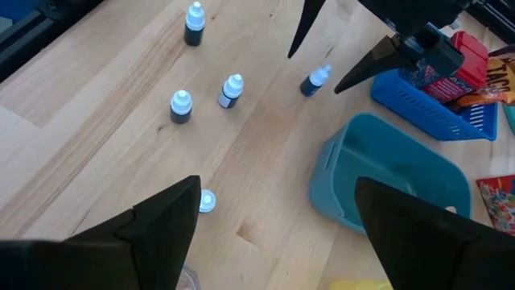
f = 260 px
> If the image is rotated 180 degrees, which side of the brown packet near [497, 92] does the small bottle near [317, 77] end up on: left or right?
right
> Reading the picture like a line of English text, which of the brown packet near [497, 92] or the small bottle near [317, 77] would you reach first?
the small bottle
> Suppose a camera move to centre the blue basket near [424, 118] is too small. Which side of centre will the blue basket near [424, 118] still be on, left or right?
right
